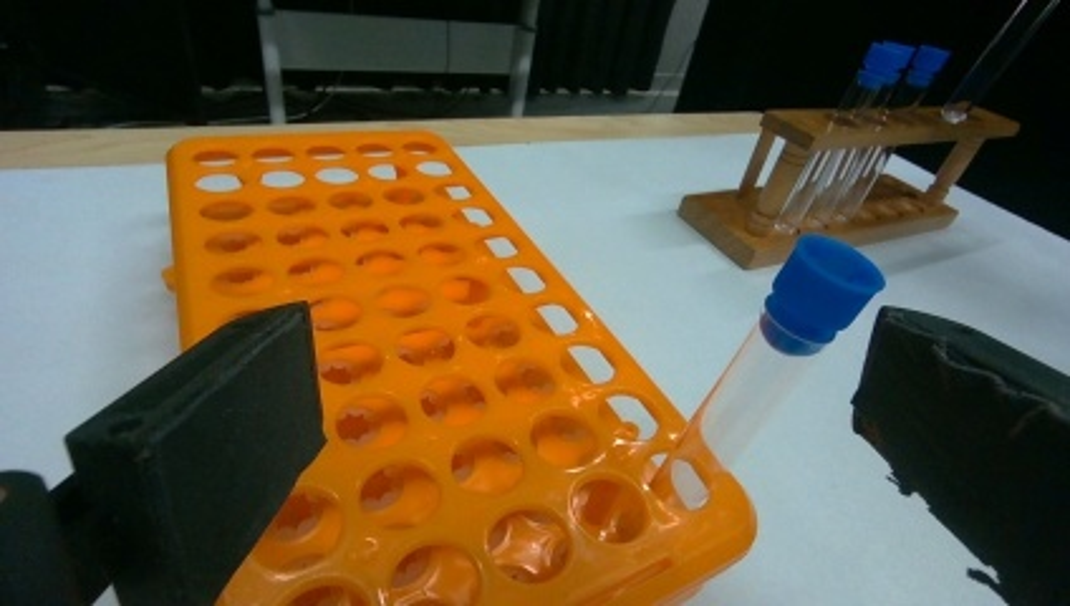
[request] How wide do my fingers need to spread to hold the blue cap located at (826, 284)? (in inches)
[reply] 0.6
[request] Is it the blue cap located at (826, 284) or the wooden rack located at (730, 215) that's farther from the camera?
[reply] wooden rack
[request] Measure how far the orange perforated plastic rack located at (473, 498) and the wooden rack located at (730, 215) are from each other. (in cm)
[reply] 27.9
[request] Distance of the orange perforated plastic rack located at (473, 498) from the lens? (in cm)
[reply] 12.9
